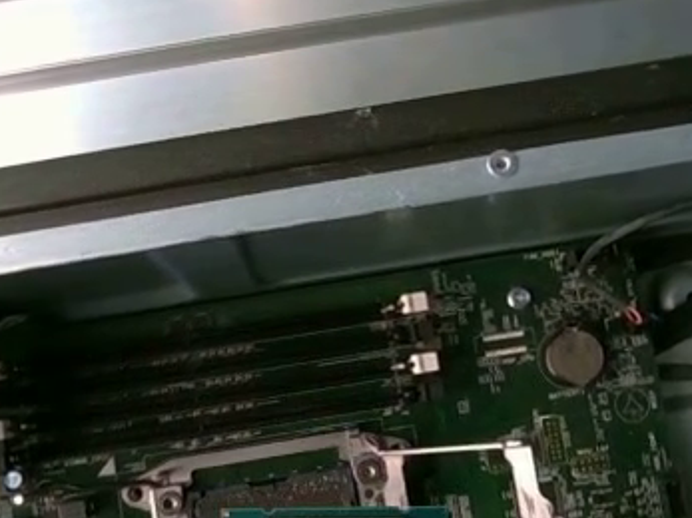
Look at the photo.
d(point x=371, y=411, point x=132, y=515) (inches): 4
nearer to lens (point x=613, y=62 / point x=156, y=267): point x=156, y=267
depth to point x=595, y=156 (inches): 6
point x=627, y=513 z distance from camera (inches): 11
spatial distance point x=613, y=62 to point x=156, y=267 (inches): 8
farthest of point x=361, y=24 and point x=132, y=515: point x=361, y=24
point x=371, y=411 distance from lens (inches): 11
